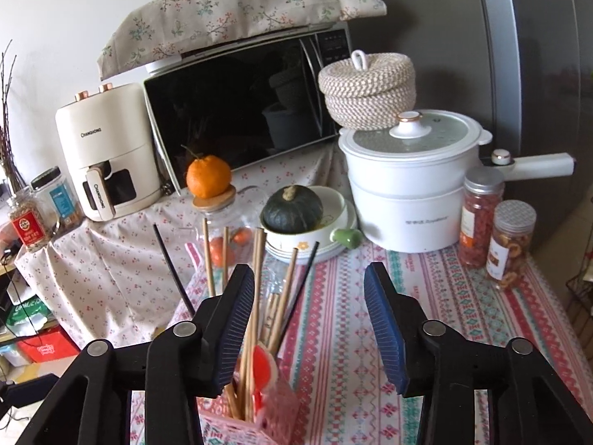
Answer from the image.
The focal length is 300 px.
Operator: Assuming x increases rightward, does the white pot seen at <411, 183> have a smaller x-coordinate than the image's centre pixel?
Robot: no
Operator: If one person said the cream air fryer is left of the dark squash and another said the dark squash is left of the cream air fryer, which claim would be right, the second claim or the first claim?
Robot: the first claim
Operator: If a crop mistakenly cut the part of the white pot seen at <411, 183> out of the photo, which half was removed, right or left?
Robot: right
Operator: To centre the cream air fryer in view, should the wrist camera pan left or right?
Robot: left
